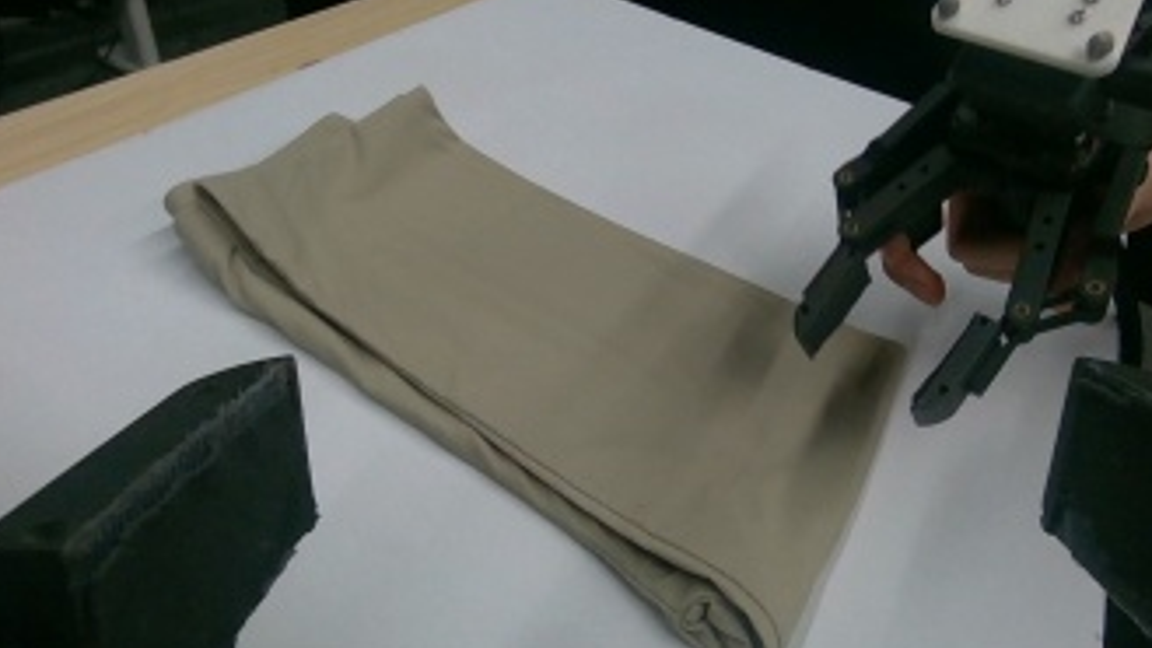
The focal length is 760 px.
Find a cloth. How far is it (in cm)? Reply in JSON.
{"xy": [533, 334], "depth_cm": 33.0}
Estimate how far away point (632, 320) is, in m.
0.348
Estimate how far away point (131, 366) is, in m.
0.293
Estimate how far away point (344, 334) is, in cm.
31.5
